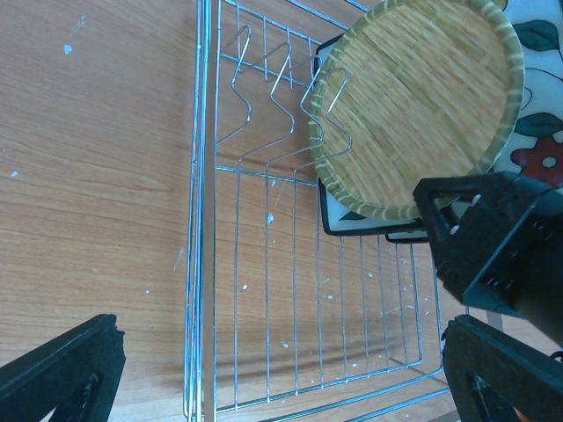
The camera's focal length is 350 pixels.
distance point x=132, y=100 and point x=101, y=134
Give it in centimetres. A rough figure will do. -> 4 cm
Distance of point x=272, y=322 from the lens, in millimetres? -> 327 mm
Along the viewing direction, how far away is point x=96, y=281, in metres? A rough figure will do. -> 0.25 m
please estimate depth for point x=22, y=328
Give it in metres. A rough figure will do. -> 0.22 m
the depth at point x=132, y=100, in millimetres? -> 288 mm
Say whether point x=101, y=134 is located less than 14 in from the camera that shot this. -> Yep
